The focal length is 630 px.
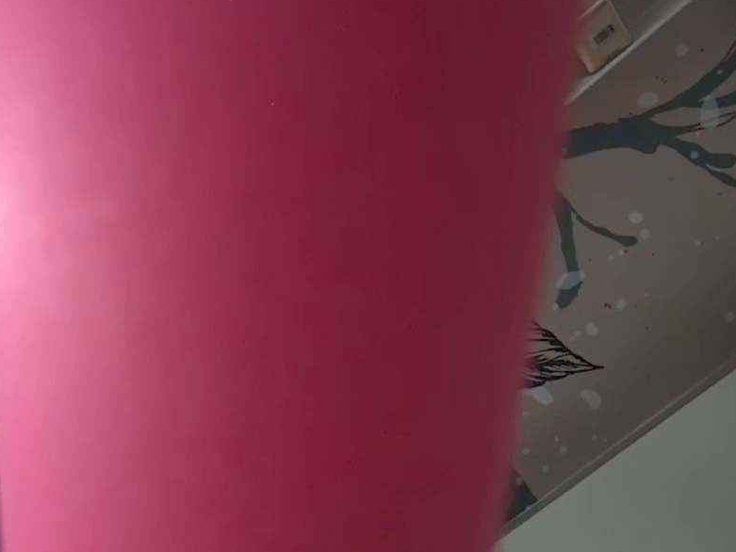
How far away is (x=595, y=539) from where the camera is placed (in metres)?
0.680

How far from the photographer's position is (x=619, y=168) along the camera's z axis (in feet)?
2.758

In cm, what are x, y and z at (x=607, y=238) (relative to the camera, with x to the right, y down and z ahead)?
(24.4, -3.0, 84.4)

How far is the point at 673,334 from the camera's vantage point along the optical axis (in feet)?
2.852

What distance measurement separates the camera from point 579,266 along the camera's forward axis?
840 millimetres

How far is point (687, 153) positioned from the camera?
85.5 centimetres

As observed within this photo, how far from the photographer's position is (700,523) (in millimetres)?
634

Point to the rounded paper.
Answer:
(259, 310)

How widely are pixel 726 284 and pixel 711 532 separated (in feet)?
1.088

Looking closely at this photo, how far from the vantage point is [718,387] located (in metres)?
0.778

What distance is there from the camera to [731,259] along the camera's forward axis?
0.875 metres

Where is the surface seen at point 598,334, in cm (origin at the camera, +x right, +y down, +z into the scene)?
(24.5, 7.1, 85.1)

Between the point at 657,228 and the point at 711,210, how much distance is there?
5.6 cm
